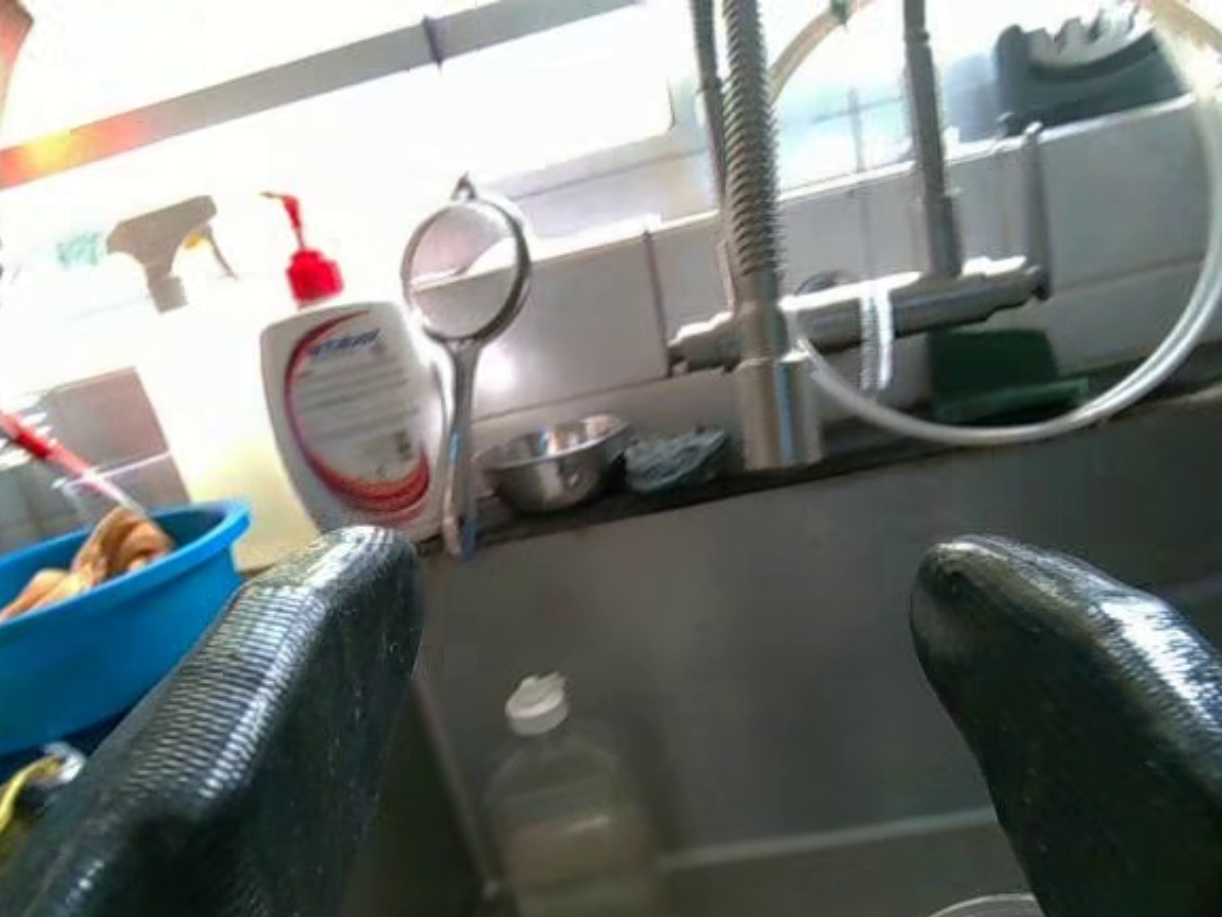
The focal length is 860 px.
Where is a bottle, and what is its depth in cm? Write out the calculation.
Position in the image: (569, 848)
Edges: (501, 850), (644, 812)
Span in the image = √((644 - 501)² + (850 - 812)²) = 148 px
Physical span ≈ 7.4 cm
Depth = focal length · physical span / span in the image = 860 · 7.4 / 148 = 43.0 cm
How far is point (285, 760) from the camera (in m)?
0.062
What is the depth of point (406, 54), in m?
0.483
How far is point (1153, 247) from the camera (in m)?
0.427
